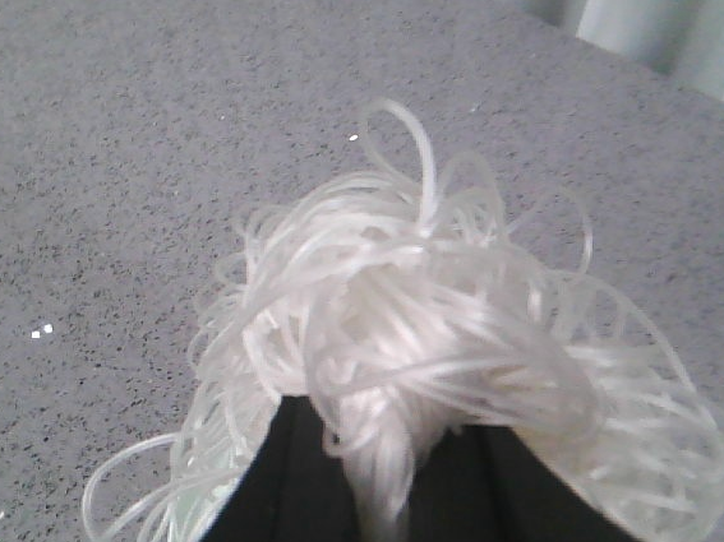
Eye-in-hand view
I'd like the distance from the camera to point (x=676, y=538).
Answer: Roughly 27.8 cm.
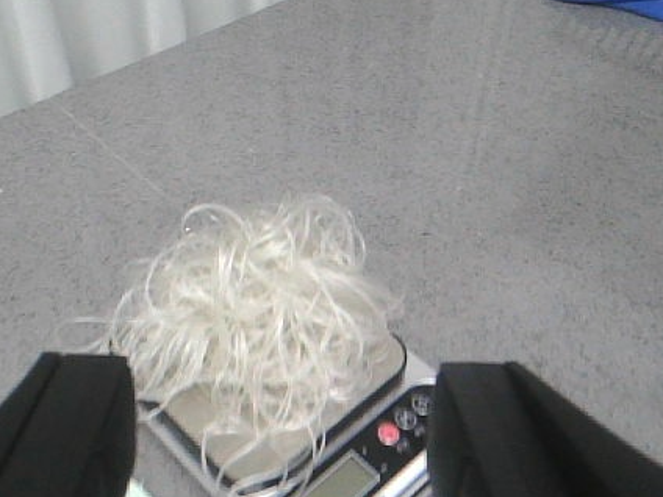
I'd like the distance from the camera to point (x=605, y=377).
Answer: Roughly 49.1 cm.
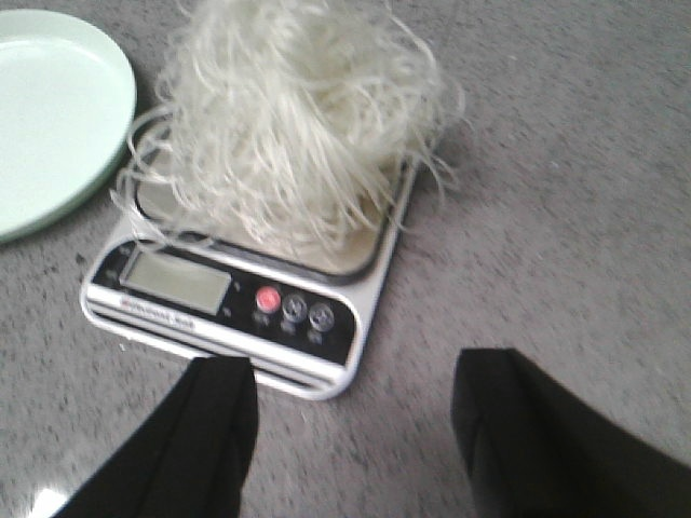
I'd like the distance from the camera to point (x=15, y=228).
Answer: Roughly 29.6 cm.
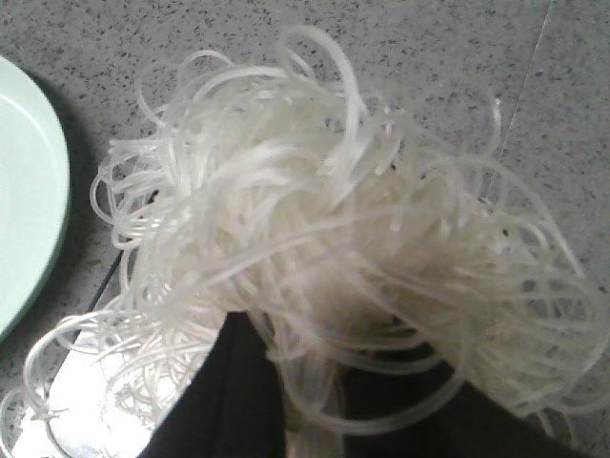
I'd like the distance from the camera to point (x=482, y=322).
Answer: Roughly 10.9 cm.
